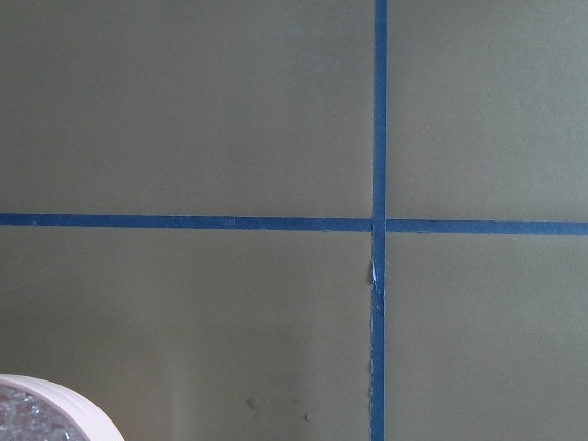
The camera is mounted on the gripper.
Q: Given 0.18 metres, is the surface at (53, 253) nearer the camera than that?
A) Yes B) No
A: B)
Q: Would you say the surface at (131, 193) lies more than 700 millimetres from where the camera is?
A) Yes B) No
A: B)
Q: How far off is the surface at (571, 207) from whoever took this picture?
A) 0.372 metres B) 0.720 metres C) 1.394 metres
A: A)
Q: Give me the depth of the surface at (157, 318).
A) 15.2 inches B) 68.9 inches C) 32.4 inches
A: A)
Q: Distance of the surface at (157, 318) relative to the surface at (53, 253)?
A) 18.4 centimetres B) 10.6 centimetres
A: B)
